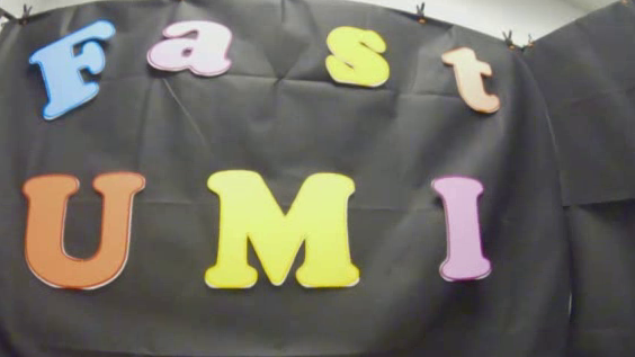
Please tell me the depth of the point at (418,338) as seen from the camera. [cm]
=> 76.4
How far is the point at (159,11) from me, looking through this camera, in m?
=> 1.034
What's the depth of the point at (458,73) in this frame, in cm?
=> 115.8
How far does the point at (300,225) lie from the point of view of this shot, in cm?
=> 83.8
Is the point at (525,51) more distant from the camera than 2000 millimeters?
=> nope
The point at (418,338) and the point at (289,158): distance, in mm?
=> 585
